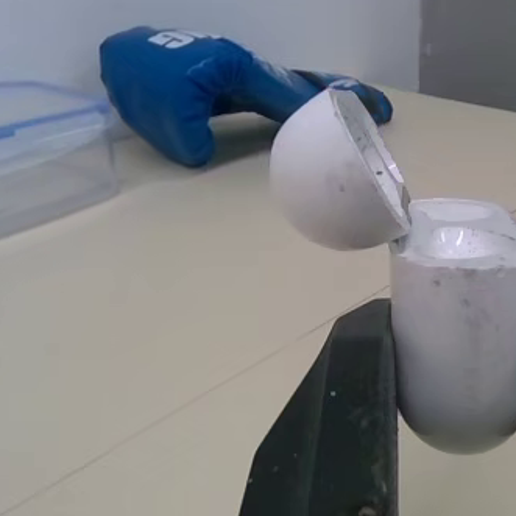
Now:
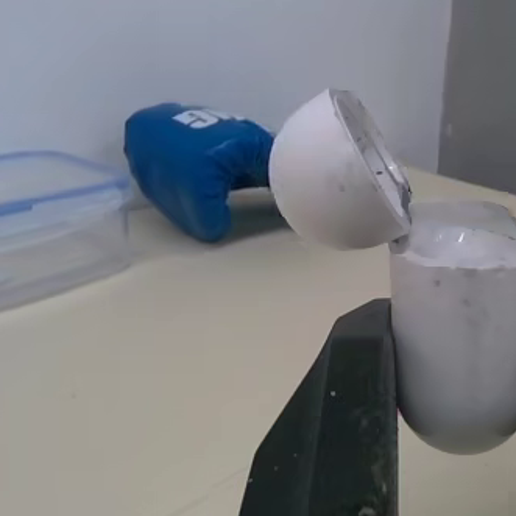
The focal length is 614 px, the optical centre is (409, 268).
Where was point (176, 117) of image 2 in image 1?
[151, 39]
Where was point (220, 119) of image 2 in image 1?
[195, 38]
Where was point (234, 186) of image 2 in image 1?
[216, 109]
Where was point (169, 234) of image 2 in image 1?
[154, 161]
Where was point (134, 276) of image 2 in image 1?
[124, 201]
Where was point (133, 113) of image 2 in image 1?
[106, 37]
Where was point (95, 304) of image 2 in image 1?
[89, 228]
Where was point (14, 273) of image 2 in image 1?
[5, 201]
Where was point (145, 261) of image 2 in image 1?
[133, 187]
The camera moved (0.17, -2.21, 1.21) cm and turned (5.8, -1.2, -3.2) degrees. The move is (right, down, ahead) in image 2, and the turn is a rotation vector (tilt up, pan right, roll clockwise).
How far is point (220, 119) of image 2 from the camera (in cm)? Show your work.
Same point in image 1: (195, 38)
Lens distortion: small
Without the rotation = (195, 38) rotated by (-5.8, 1.2, 3.2) degrees = (227, 97)
Shift in y = 97 − 119 = -22 px
Pixels from centre = 97 − 268 = -171 px
Depth = (focal length × move down − pixels from centre × move ahead) ÷ shift = (614 × (-2.21) − (-171) × 1.21) ÷ (-22) = (-1356.94 − (-206.91)) ÷ (-22) = -1150.03 ÷ (-22) = 52.3 cm
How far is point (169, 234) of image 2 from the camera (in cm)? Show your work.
Same point in image 1: (154, 161)
Lens distortion: small
Without the rotation = (154, 161) rotated by (-5.8, 1.2, 3.2) degrees = (177, 211)
Shift in y = 211 − 234 = -23 px
Pixels from centre = 211 − 268 = -57 px
Depth = (focal length × move down − pixels from centre × move ahead) ÷ shift = (614 × (-2.21) − (-57) × 1.21) ÷ (-23) = (-1356.94 − (-68.97)) ÷ (-23) = -1287.97 ÷ (-23) = 56.0 cm
